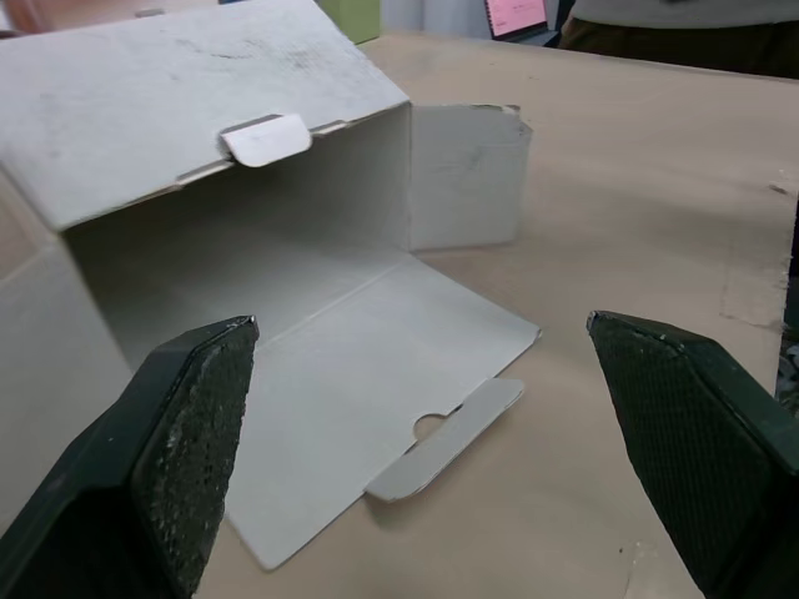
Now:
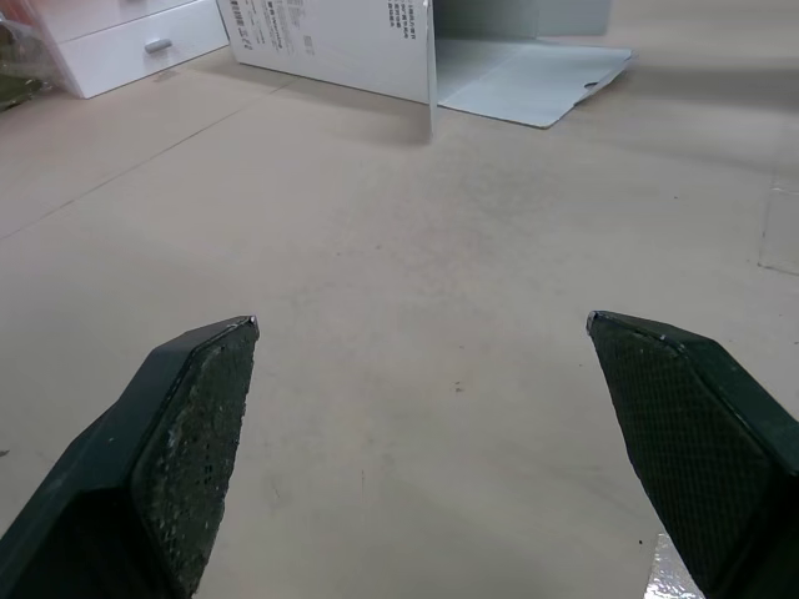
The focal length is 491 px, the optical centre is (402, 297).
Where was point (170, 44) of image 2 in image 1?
hidden
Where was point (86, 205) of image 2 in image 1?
hidden
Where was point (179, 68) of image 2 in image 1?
hidden
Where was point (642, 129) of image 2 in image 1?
[624, 188]
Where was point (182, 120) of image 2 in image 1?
hidden
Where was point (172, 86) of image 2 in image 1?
hidden
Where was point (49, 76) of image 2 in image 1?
hidden
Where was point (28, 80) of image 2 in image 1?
hidden
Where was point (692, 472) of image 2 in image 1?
on the gripper
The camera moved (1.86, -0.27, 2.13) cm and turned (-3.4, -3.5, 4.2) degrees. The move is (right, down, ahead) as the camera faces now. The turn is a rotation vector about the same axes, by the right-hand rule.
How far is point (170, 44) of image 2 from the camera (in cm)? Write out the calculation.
Same point in image 1: hidden, so can't triangulate
Depth ≈ 47.6 cm
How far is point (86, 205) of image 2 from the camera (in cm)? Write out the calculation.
Same point in image 1: hidden, so can't triangulate
Depth ≈ 29.5 cm
